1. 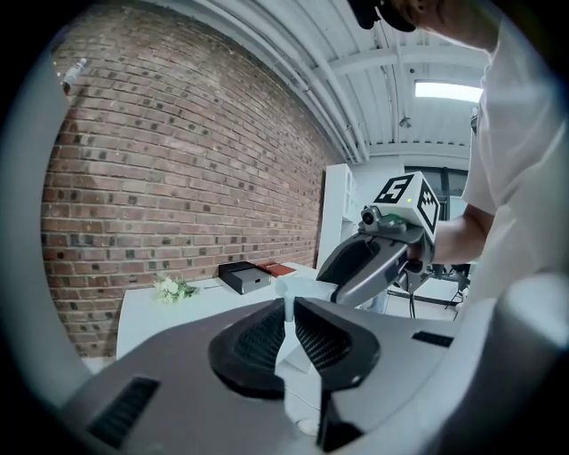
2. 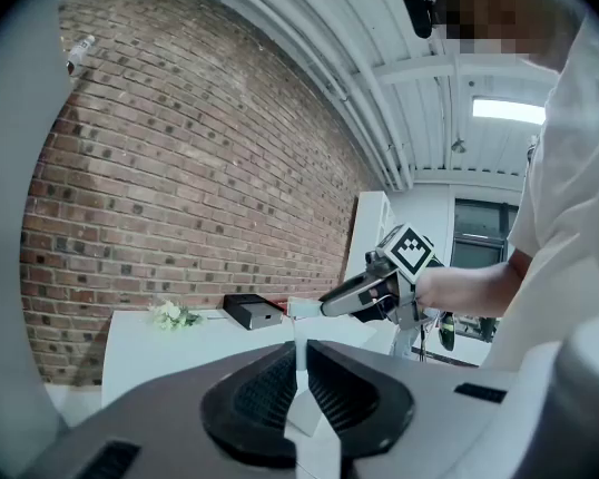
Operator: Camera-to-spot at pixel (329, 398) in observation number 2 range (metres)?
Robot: 0.07
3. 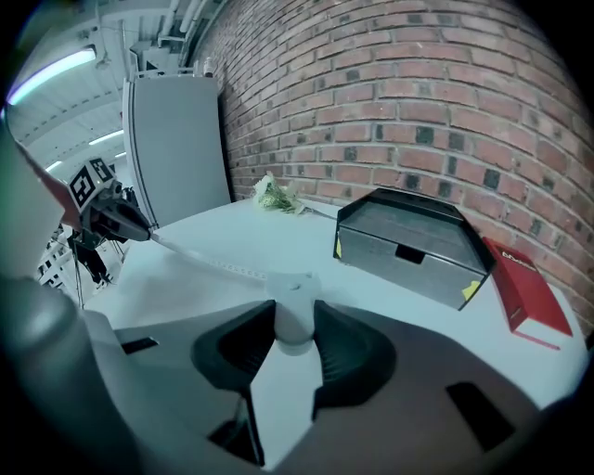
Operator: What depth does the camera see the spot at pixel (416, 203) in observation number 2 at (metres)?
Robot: 2.48
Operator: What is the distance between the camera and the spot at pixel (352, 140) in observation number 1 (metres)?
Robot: 1.74
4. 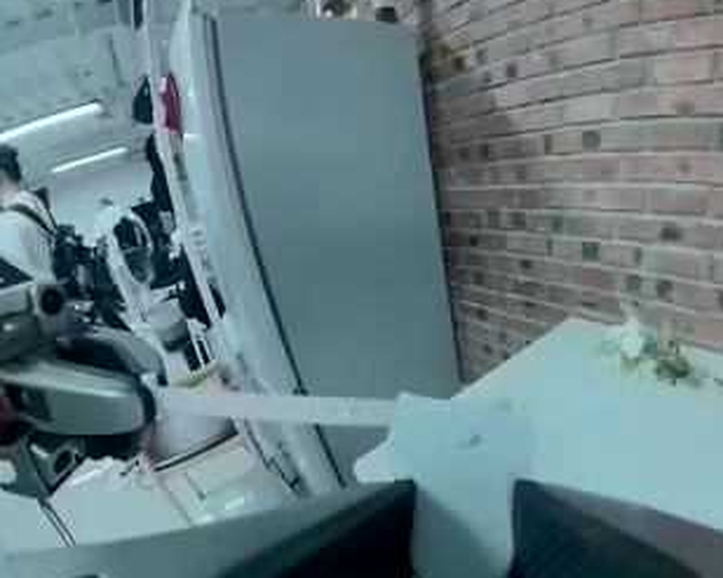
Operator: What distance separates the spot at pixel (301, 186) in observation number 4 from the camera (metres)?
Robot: 0.77
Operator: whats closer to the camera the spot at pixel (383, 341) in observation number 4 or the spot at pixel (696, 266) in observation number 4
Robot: spot at pixel (696, 266) in observation number 4
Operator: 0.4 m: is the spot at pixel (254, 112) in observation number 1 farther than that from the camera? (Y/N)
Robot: Y
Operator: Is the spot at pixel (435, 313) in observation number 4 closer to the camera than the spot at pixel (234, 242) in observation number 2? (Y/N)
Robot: N
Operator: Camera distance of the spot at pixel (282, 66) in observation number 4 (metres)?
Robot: 0.70
